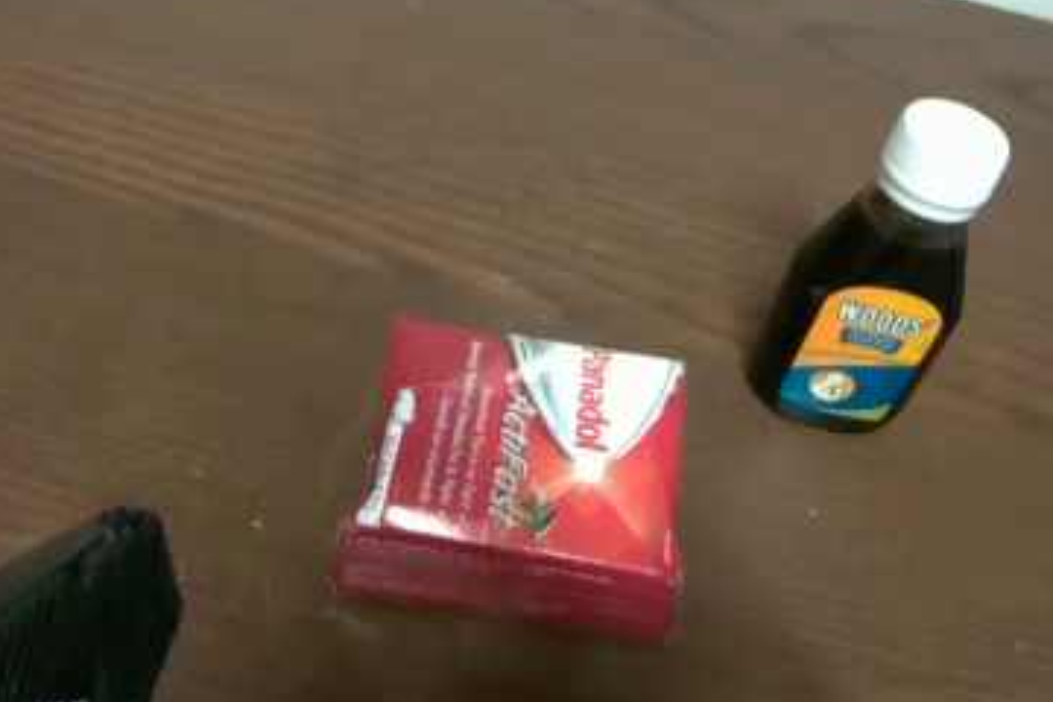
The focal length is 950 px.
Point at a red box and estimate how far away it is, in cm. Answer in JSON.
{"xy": [513, 522], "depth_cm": 23.1}
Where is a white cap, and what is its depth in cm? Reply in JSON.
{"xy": [949, 144], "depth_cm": 25.1}
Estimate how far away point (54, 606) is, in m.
0.075
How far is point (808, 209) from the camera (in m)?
0.402
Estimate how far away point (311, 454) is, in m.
0.271
